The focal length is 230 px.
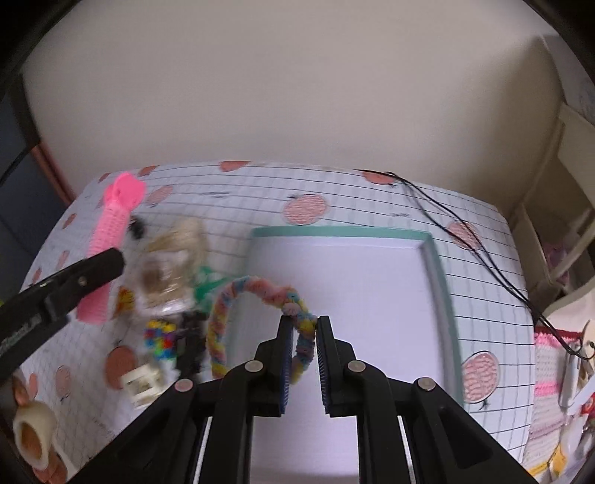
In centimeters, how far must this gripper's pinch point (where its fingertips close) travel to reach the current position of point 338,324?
12.0

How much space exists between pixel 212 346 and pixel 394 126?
40.7 centimetres

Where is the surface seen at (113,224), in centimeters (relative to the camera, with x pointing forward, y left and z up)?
(9.6, 10.4, 2.0)

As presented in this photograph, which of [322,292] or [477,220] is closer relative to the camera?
[322,292]

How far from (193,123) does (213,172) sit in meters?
0.136

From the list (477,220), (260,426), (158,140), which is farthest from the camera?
(158,140)

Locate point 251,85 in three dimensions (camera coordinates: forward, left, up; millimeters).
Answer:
(310, 83, 307)

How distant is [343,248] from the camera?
293 millimetres

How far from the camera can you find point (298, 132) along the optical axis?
14.47 inches

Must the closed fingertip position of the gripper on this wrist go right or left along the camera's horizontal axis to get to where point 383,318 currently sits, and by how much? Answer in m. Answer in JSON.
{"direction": "right", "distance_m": 0.094}

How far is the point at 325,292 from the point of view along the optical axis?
26.0cm

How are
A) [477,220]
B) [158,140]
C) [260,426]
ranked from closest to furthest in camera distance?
[260,426] < [477,220] < [158,140]

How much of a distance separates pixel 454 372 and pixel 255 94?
1.635ft

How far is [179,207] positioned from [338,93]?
330 millimetres

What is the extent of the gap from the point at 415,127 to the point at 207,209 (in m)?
0.381

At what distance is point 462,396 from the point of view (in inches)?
6.44

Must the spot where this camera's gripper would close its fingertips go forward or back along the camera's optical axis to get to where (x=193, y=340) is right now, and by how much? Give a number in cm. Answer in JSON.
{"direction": "forward", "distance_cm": 8.1}

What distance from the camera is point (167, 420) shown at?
0.164ft

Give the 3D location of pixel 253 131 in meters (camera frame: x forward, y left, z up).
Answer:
(0.387, 0.087, 0.247)

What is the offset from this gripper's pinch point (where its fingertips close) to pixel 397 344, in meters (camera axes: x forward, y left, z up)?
(0.089, -0.106, -0.056)

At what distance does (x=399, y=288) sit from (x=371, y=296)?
3.8 cm

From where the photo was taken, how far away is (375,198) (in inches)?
13.13

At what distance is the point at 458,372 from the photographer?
0.173 meters

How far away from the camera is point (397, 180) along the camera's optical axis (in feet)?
1.229

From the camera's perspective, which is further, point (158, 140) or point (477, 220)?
point (158, 140)

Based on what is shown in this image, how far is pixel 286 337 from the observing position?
9.9 centimetres

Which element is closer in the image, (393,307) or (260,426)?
(260,426)
